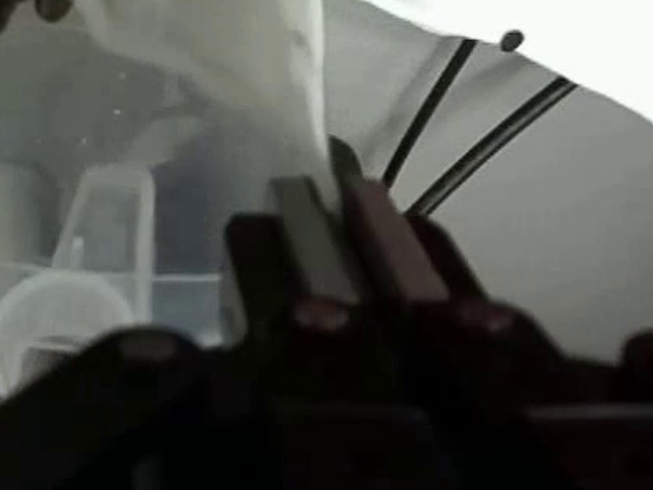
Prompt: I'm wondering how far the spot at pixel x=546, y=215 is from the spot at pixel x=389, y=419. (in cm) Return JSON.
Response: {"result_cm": 73.0}

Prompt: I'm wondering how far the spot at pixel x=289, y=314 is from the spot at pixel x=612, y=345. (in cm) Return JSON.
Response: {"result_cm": 103.5}

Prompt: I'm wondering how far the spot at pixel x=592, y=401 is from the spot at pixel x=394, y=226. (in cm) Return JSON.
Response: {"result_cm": 4.7}

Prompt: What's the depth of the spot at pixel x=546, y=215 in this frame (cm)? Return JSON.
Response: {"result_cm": 82.4}

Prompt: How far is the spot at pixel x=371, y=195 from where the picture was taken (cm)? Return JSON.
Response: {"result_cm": 16.7}

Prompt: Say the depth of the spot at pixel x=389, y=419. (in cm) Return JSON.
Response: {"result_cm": 10.7}

